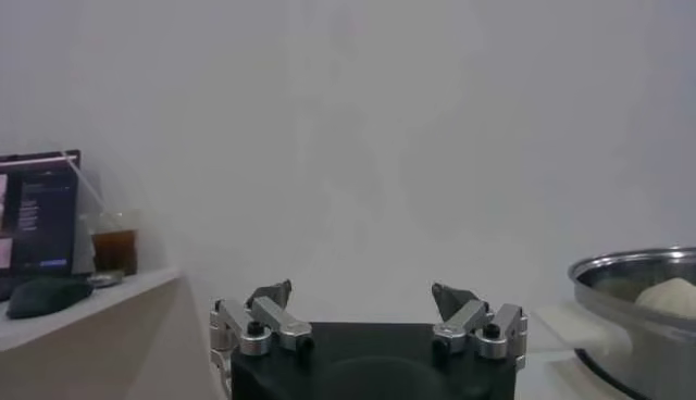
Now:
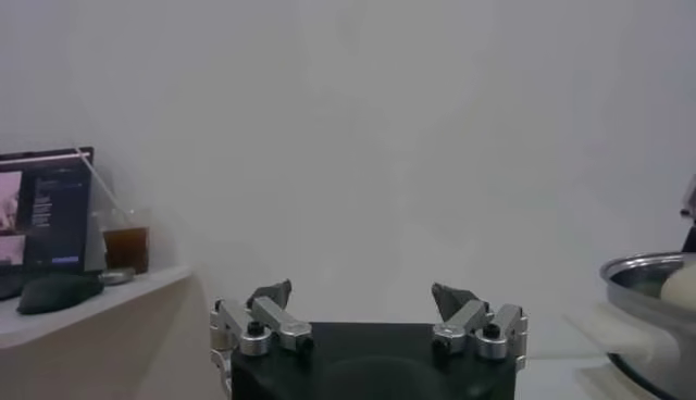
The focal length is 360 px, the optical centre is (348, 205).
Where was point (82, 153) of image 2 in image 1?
[68, 156]
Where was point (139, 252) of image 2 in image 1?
[128, 255]
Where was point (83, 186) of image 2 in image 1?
[70, 189]
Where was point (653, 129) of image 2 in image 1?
[626, 133]
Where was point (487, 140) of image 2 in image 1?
[469, 143]
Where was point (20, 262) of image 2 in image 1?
[7, 265]
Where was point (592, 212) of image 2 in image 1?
[569, 212]
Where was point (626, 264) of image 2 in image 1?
[593, 264]
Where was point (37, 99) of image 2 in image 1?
[22, 101]
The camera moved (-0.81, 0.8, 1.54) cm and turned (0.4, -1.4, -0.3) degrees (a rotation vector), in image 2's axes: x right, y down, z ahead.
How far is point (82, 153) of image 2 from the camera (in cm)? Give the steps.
Same point in image 1: (68, 156)
Lens distortion: small
Corrected for the turn = (68, 156) rotated by (-0.4, 1.4, 0.3) degrees = (82, 158)
Shift in y = 158 - 153 = 5 px, too small to triangulate
Estimated depth ≈ 71.3 cm
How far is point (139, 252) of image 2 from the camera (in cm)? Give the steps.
Same point in image 1: (128, 255)
Lens distortion: small
Corrected for the turn = (128, 255) rotated by (-0.4, 1.4, 0.3) degrees = (139, 256)
Shift in y = 256 - 252 = 4 px, too small to triangulate
Estimated depth ≈ 66.1 cm
